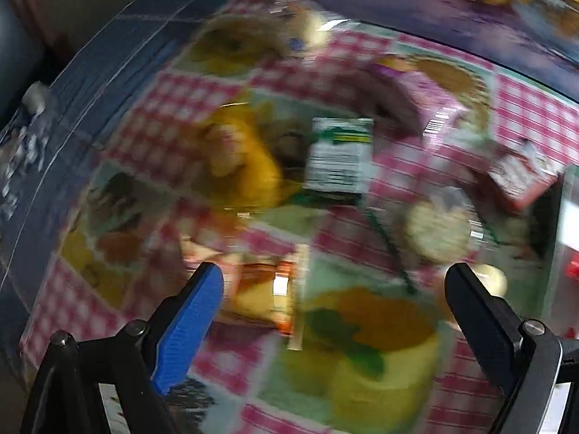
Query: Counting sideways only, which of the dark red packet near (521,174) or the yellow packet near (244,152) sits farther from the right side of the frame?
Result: The yellow packet
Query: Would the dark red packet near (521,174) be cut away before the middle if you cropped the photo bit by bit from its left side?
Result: No
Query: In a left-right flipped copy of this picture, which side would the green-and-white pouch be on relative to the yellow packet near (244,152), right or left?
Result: Left
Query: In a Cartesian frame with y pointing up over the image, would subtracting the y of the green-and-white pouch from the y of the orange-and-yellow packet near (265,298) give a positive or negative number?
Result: Negative
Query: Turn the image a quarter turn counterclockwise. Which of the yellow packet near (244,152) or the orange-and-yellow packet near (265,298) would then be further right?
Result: The orange-and-yellow packet
